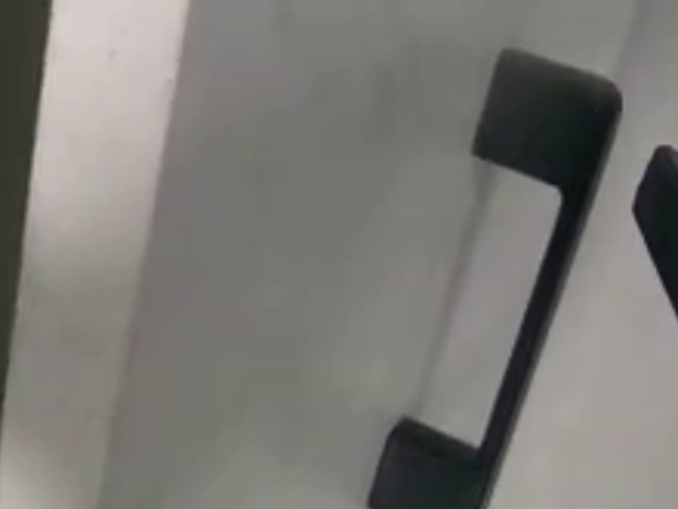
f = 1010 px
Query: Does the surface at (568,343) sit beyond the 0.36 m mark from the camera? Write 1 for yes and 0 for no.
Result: 1
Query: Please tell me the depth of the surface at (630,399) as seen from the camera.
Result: 63.4 cm
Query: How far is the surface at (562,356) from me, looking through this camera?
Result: 64.3 cm
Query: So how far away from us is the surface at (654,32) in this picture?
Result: 58.0 cm
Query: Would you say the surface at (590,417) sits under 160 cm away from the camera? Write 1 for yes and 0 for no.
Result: 1
